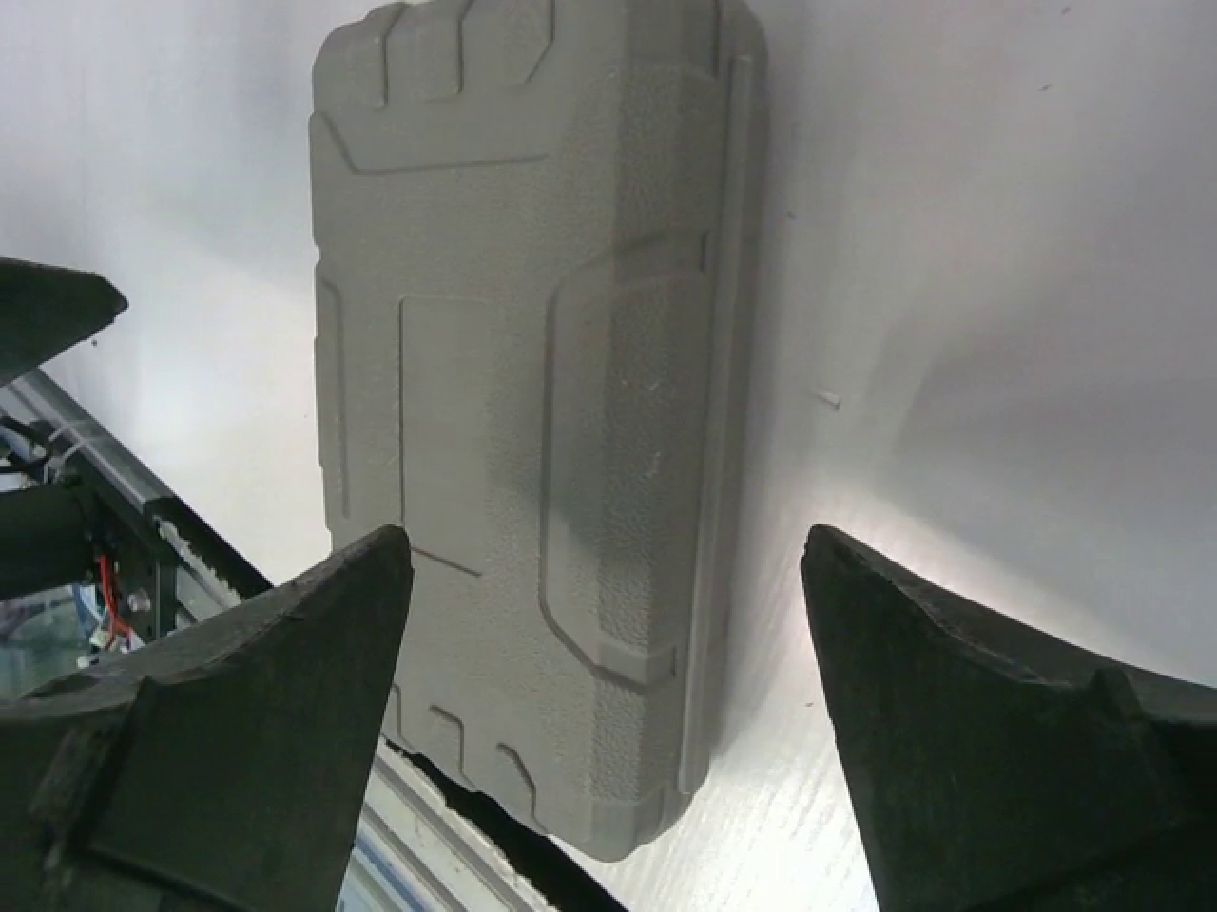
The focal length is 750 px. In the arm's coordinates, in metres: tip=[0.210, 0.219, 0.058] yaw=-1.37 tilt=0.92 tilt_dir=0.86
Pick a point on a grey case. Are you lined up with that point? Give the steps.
Grey case: at (539, 166)
Going straight down, the gripper lands at: (617, 534)
Error right in the image ≈ -0.021 m
Error up in the image ≈ 0.074 m
Image right, in the arm's axes = (cos(yaw), sin(yaw)) = (cos(-1.37), sin(-1.37)) = (0.199, -0.980)
Image up, in the arm's axes = (-sin(yaw), cos(yaw)) = (0.980, 0.199)
Move = error right × image right + error up × image up = -0.021 × (0.199, -0.980) + 0.074 × (0.980, 0.199) = (0.068, 0.035) m
Target = tip + move = (0.210, 0.219) + (0.068, 0.035) = (0.278, 0.254) m
Length of the move = √(0.068² + 0.035²) = 0.076 m
Lined up (within 0.02 m)? 0.076 ≥ 0.02, so no
